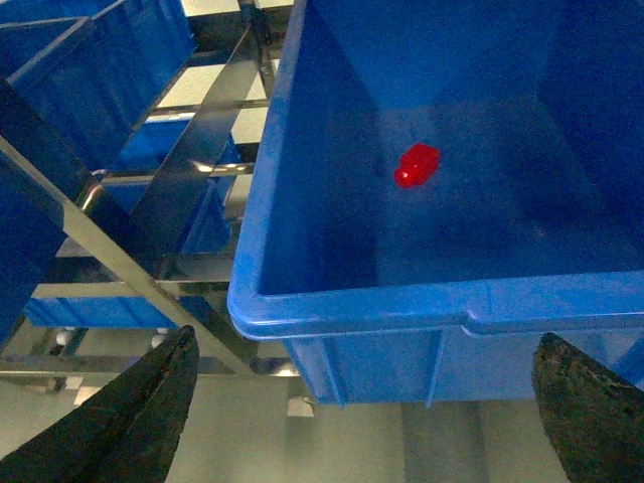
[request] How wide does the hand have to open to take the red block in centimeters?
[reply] 4 centimetres.
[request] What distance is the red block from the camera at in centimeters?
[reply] 49 centimetres.
